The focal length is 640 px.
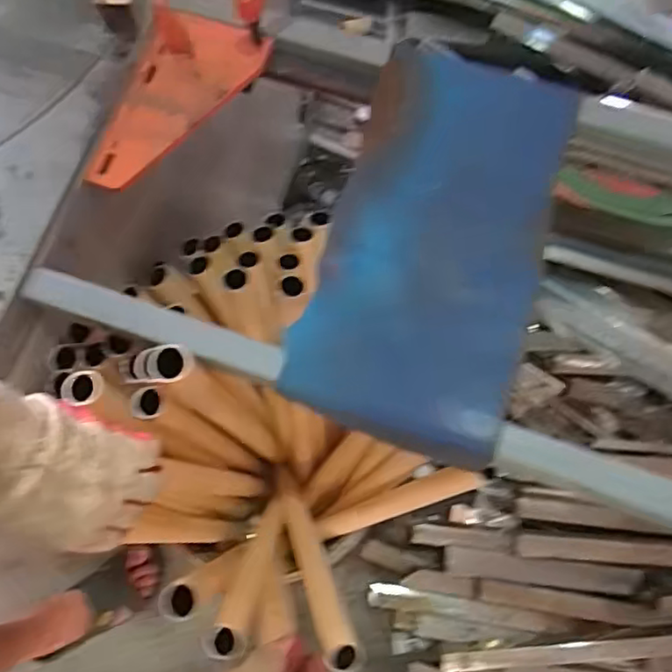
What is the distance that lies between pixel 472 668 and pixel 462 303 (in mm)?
710

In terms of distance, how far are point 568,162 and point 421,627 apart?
0.743m

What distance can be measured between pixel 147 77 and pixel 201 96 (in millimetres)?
54

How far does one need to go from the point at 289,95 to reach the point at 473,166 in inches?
28.56

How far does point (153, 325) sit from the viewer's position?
485 millimetres

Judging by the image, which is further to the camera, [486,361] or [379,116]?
[379,116]

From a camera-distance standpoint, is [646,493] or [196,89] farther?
[196,89]

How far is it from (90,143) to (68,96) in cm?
5.3

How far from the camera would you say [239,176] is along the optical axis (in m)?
1.263

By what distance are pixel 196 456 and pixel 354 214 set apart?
0.983 ft

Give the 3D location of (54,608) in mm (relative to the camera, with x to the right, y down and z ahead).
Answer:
(-446, 433, 1010)

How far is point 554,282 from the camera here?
992mm

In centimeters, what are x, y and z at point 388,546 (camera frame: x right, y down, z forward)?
(8.9, 35.8, 108.0)

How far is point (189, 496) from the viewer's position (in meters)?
0.661

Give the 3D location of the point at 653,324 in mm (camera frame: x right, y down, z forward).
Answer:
(475, -18, 953)

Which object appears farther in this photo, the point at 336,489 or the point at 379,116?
the point at 336,489

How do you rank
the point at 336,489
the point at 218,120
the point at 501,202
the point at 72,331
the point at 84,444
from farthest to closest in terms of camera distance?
the point at 218,120 > the point at 336,489 > the point at 72,331 > the point at 501,202 > the point at 84,444

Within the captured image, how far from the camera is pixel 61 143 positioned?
0.522m

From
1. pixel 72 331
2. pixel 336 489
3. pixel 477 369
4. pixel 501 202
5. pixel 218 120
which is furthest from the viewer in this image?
pixel 218 120

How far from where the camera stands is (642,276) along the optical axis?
945 mm

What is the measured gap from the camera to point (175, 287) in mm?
637

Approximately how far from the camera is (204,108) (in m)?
0.539

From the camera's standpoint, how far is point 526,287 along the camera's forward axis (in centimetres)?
48.4
